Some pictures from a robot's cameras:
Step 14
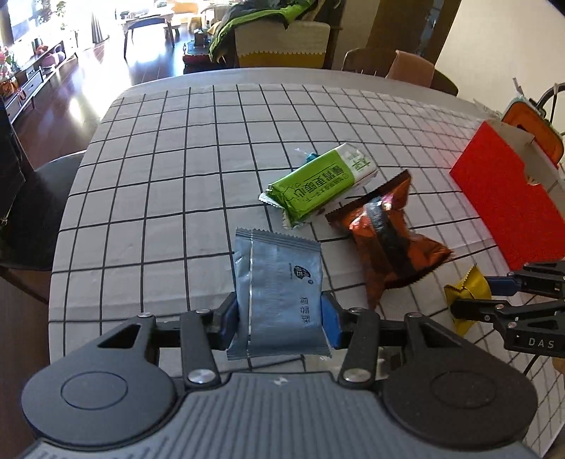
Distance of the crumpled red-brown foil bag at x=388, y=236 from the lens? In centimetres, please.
18.6 cm.
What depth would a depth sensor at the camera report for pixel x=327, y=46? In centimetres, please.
162.2 cm.
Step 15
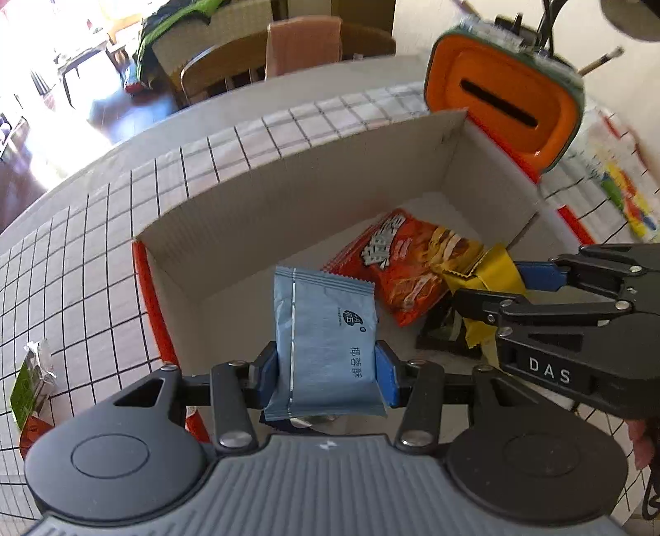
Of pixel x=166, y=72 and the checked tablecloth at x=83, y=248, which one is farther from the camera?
Pixel x=166, y=72.
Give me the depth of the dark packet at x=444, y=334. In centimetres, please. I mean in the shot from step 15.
22.3 cm.
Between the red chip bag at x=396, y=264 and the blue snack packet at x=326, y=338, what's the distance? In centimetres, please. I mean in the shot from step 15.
10.1 cm.
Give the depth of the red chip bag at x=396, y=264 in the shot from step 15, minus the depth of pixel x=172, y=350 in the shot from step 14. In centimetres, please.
5.8 cm.
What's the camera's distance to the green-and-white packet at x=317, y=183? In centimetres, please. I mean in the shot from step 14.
24.3 cm.
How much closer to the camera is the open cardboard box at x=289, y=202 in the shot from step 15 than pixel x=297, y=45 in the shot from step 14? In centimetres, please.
127.3 cm.
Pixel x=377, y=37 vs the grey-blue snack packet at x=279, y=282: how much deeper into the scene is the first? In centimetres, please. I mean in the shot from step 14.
153.7 cm.
